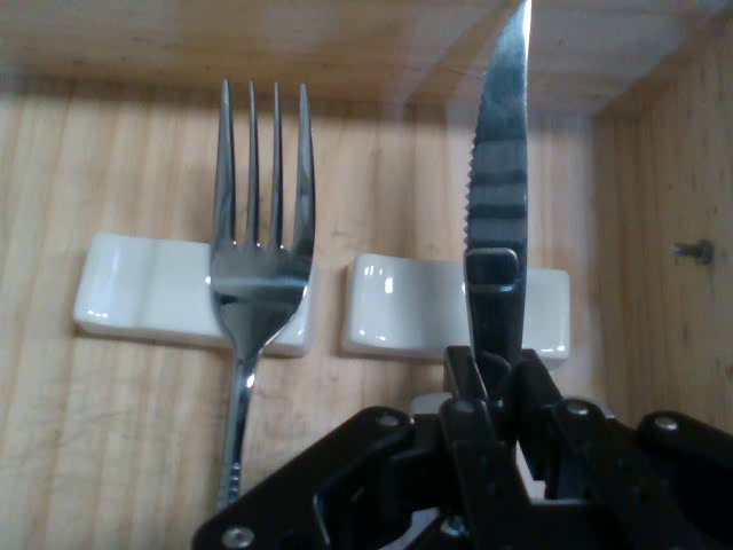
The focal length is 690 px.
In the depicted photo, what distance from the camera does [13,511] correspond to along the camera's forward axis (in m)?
0.212

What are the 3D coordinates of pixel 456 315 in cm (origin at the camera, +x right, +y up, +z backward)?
(2.8, -1.3, -22.1)

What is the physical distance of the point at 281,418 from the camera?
0.733 feet

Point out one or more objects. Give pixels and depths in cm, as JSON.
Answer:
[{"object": "fork", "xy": [262, 252], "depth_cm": 21.7}, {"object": "steel knife", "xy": [499, 173], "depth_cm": 17.1}]

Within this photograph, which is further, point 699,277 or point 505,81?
point 699,277

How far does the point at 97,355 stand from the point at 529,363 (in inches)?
5.49

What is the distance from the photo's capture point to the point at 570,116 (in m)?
0.264

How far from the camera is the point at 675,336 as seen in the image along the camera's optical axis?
219 millimetres

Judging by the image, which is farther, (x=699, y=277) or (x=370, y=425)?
(x=699, y=277)

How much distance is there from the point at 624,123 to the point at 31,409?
9.01 inches

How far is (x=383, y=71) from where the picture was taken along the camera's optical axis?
0.239m

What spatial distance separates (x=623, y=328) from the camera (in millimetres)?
242

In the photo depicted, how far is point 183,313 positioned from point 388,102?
0.108m

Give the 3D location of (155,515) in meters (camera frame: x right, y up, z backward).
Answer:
(-0.065, -0.074, -0.214)

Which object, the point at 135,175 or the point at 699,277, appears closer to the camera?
the point at 699,277

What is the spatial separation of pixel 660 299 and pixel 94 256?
0.599 feet

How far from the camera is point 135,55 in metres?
0.236

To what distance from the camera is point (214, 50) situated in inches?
9.11
